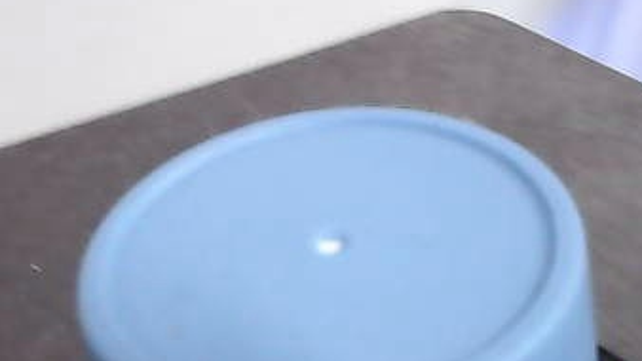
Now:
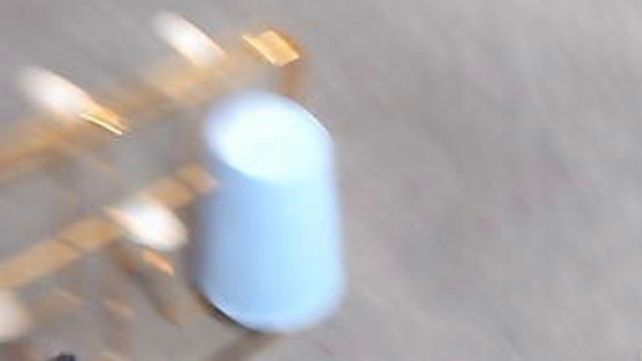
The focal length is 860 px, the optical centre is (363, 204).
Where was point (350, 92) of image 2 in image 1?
out of view
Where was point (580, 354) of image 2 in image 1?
out of view
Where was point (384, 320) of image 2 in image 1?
out of view
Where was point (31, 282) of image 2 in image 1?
out of view
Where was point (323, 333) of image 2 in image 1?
out of view
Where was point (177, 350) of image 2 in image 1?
out of view
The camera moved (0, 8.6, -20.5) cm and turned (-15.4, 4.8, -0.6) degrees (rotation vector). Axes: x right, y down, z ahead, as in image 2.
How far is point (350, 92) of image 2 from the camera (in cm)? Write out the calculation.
Match in image 1: out of view, so can't triangulate
Depth by eye: about 67.4 cm
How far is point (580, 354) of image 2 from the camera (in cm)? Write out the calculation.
Match in image 1: out of view, so can't triangulate
Depth by eye: about 55.0 cm
